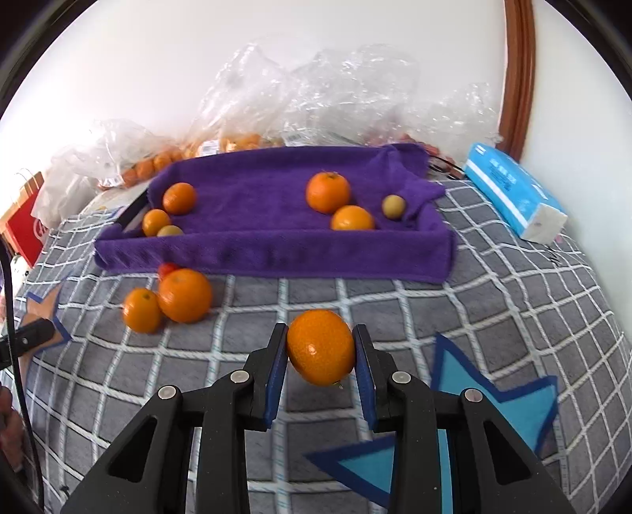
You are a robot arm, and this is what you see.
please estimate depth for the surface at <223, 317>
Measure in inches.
6.1

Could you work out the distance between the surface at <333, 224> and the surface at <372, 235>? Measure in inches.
1.7

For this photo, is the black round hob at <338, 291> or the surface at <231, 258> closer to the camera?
Not visible

